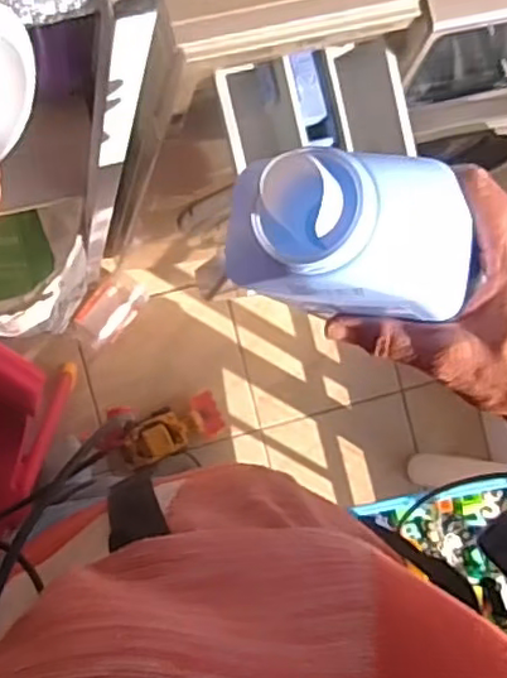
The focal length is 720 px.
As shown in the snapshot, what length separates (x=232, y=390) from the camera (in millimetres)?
1398

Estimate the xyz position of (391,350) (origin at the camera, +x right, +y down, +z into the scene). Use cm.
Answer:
(6.7, 0.8, 37.7)

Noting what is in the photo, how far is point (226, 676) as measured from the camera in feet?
0.775

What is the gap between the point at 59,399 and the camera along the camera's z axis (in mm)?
1232

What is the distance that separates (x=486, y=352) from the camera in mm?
365

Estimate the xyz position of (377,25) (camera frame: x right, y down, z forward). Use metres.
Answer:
(0.095, -0.246, 0.635)

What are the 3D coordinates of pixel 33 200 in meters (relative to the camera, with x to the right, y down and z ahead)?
(-0.248, -0.151, 0.805)

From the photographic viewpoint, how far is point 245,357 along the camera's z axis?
4.610 feet

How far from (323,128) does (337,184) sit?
1.349 feet

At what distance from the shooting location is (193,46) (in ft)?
1.911

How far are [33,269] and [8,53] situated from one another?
98.2 centimetres

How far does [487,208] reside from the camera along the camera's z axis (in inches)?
14.06

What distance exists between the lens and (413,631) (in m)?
0.268

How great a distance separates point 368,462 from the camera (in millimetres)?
1465
